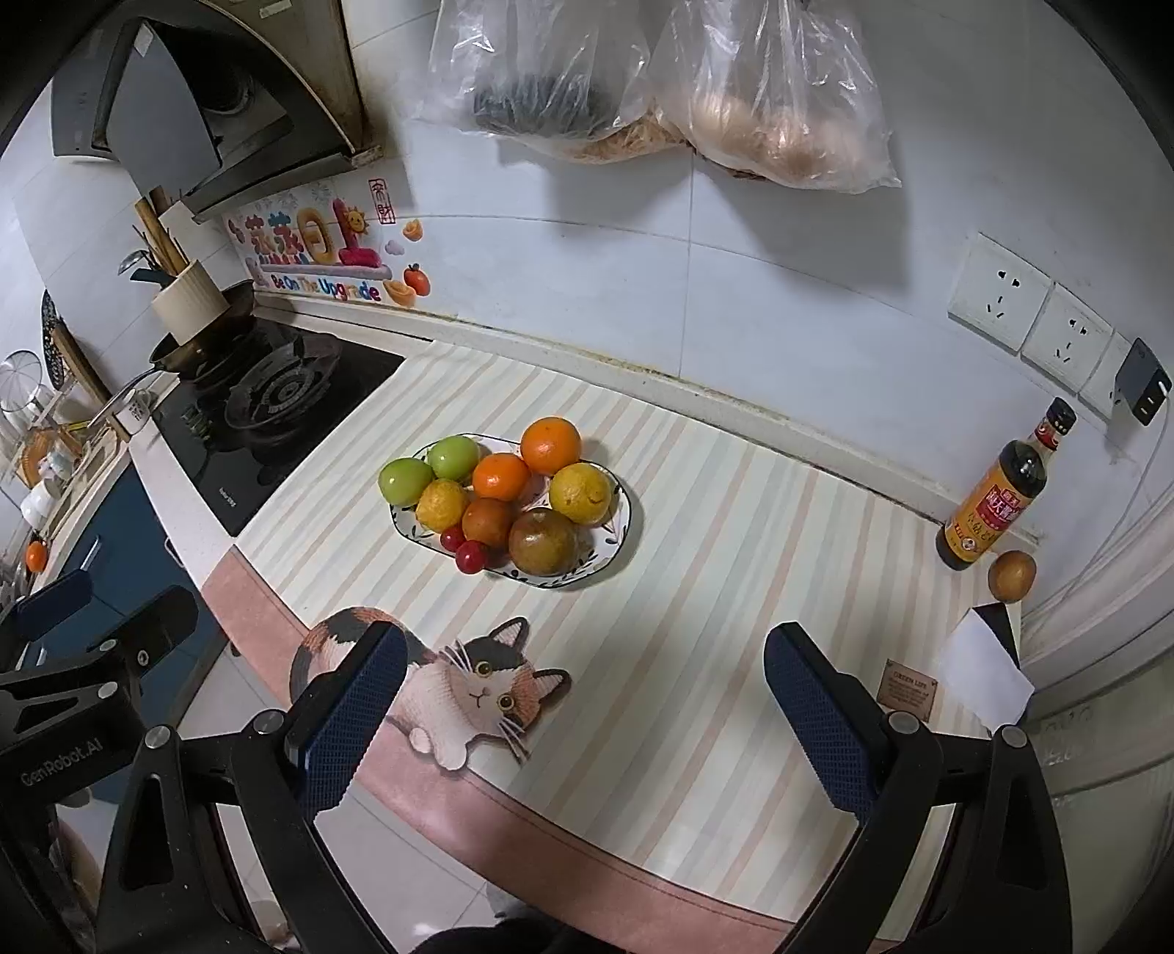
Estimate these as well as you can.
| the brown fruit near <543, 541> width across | 63 mm |
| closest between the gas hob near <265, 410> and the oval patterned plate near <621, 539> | the oval patterned plate |
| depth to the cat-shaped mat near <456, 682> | 394 mm |
